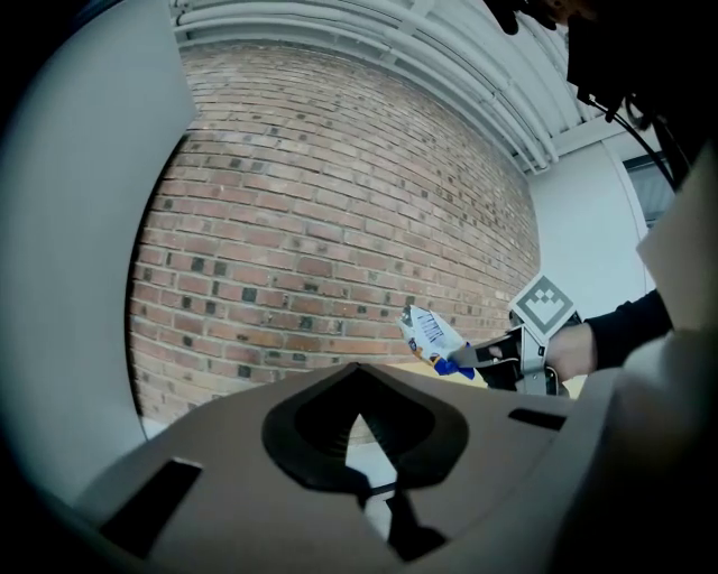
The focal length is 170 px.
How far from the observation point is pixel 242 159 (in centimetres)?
42.8

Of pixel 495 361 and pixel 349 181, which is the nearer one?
pixel 495 361

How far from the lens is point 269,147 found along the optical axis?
1.501ft

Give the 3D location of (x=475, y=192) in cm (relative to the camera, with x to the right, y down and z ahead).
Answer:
(70.0, -54.5, 81.2)

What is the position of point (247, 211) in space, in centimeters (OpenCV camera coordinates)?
(-33.4, -22.2, 44.0)

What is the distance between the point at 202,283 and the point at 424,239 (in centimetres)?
79.4

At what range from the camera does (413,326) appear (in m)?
0.309

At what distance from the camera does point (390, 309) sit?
59.0 centimetres

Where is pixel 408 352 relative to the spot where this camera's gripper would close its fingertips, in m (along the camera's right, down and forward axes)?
(0.193, 0.214, 0.503)

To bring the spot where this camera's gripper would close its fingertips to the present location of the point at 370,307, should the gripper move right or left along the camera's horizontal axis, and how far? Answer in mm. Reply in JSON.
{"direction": "right", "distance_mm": 38}

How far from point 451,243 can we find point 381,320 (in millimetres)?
485

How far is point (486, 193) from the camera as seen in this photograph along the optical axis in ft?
2.828

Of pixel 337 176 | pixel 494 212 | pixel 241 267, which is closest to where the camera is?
pixel 241 267

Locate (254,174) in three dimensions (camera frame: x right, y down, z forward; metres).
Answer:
(-0.335, -0.357, 0.443)

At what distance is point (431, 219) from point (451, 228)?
0.131 meters

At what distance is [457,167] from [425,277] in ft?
2.355

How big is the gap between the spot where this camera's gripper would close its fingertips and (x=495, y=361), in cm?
19.1

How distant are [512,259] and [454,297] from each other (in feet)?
2.363

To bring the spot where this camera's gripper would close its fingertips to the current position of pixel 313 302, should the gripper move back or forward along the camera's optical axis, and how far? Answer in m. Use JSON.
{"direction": "forward", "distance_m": 0.394}

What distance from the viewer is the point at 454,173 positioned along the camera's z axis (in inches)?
29.87

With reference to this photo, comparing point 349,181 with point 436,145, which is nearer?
point 349,181

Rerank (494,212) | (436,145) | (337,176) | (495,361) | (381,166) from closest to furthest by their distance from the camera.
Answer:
1. (495,361)
2. (337,176)
3. (381,166)
4. (436,145)
5. (494,212)

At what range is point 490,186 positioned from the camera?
2.941 feet

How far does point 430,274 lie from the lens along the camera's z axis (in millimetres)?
656

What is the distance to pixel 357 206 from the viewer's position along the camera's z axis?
55.9 cm

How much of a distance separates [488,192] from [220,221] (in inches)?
56.26

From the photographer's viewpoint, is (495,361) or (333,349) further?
(333,349)
